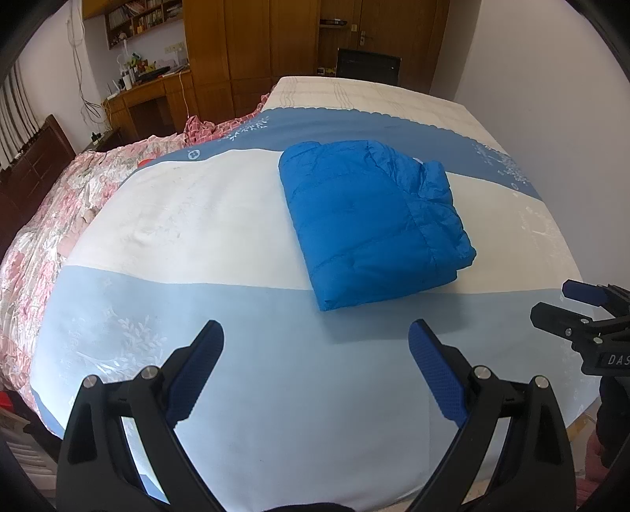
Question: Please estimate how far the bedsheet at (276, 355) lies from the bed at (197, 221).
A) 13.9 cm
B) 54.6 cm
C) 27.5 cm
Answer: C

Question: Under 20 cm from the camera, the bedsheet at (276, 355)?
A) Yes
B) No
Answer: B

Question: does the bed at (197, 221) exceed 30 cm in distance from the camera
A) No
B) Yes
Answer: B

Question: Kindly provide the distance between pixel (337, 206) and the jacket at (370, 225).
A) 3.6 cm
B) 5.4 cm
C) 2.4 cm
Answer: B

Question: Pixel (330, 319) is how far from pixel (141, 338)?
A) 98.8 cm
B) 183.8 cm
C) 53.1 cm
D) 28.5 cm
Answer: D

Question: 20 cm: is the jacket at (370, 225) farther than that from the camera?
A) Yes
B) No
Answer: A

